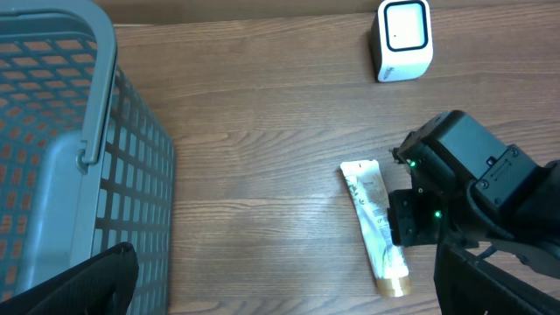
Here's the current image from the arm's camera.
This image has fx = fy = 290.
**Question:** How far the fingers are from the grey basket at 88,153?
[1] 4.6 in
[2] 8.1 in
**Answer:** 2

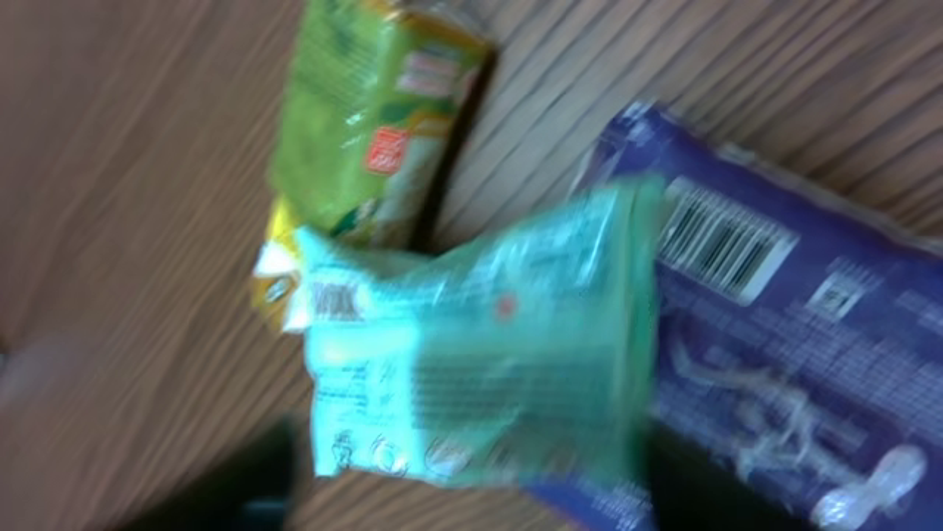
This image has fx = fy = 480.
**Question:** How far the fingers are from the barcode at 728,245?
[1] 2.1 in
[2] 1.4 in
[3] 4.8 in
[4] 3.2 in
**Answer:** 4

